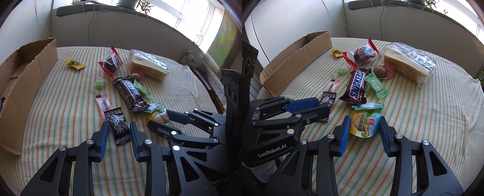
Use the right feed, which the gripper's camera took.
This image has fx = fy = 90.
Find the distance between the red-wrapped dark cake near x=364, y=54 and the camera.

The camera sees the red-wrapped dark cake near x=364, y=54 at a depth of 183mm.

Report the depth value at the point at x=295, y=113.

Looking through the camera, the point at x=295, y=113 is about 85mm away.

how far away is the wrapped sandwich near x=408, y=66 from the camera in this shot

The distance from the camera to the wrapped sandwich near x=408, y=66 is 148mm.

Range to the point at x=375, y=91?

The point at x=375, y=91 has a depth from the camera of 149mm.

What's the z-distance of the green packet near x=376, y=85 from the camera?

From the lens, the green packet near x=376, y=85 is about 153mm away.

